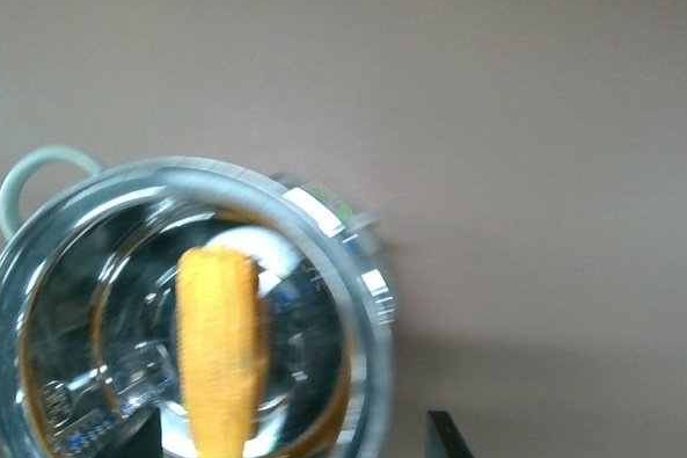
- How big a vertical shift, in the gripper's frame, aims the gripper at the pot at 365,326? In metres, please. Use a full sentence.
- Measured in the wrist cam image, the pot at 365,326's vertical distance from the end effector's aim line is 0.016 meters up.
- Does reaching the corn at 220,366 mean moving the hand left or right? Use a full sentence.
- In this image, the corn at 220,366 sits on the gripper's left.
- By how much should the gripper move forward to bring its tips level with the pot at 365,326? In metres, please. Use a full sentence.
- The gripper's remaining advance to be level with the pot at 365,326 is 0.072 meters.
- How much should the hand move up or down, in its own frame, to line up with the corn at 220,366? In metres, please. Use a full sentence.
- In the end effector's frame, the vertical correction needed to align with the corn at 220,366 is 0.022 meters down.
